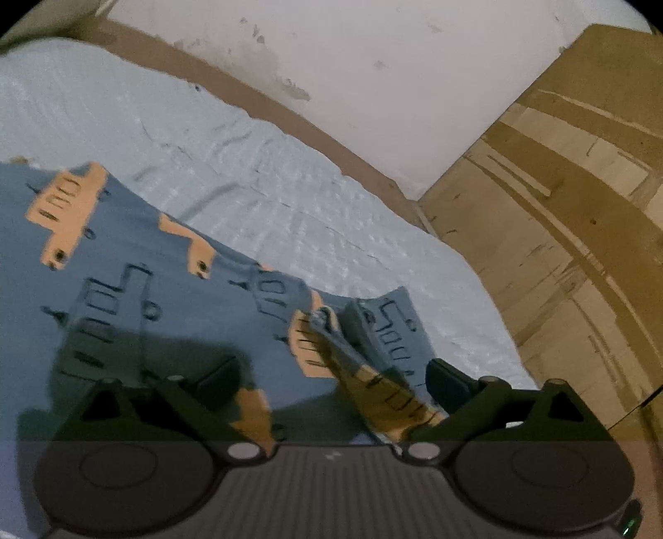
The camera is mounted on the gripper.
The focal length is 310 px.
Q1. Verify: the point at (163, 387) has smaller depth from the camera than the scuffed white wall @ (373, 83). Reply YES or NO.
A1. YES

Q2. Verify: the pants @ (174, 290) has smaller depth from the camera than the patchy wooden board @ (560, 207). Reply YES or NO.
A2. YES

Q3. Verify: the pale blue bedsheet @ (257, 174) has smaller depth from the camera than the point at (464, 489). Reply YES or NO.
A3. NO

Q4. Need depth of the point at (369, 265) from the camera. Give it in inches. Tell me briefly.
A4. The distance between the lens and the point at (369, 265) is 14.6 in.

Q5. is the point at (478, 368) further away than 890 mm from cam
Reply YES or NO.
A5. NO

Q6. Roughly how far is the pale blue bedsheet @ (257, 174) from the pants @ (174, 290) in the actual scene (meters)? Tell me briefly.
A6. A string stretched from the pale blue bedsheet @ (257, 174) to the pants @ (174, 290) would measure 0.237 m.

